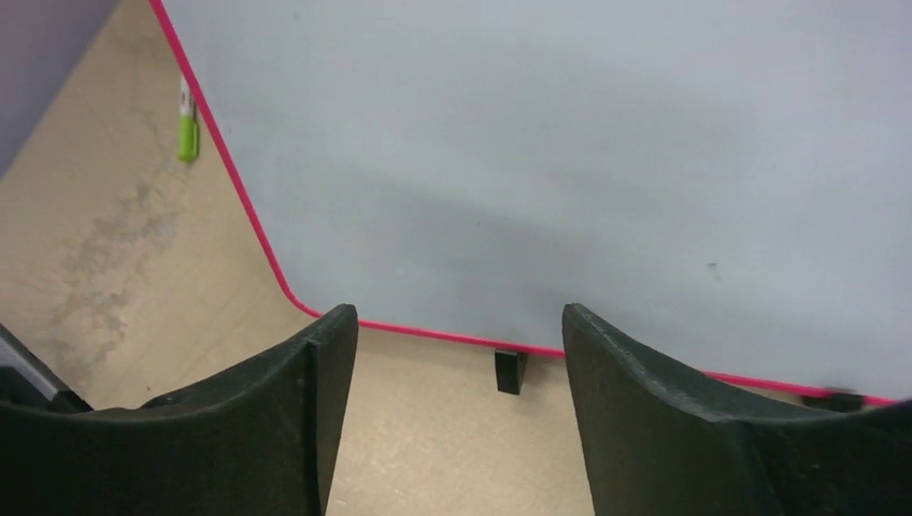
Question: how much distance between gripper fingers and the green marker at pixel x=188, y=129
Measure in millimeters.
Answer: About 375mm from the green marker at pixel x=188, y=129.

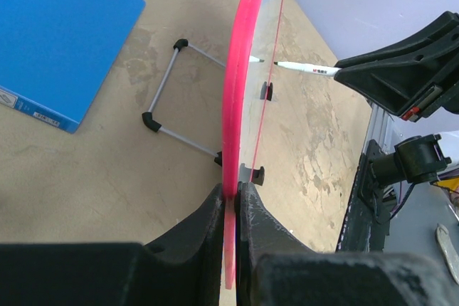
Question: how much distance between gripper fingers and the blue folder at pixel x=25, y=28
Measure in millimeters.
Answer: About 267mm from the blue folder at pixel x=25, y=28.

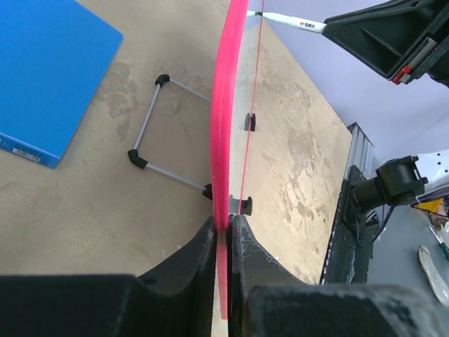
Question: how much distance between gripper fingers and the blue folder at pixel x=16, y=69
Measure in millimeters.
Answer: About 267mm from the blue folder at pixel x=16, y=69.

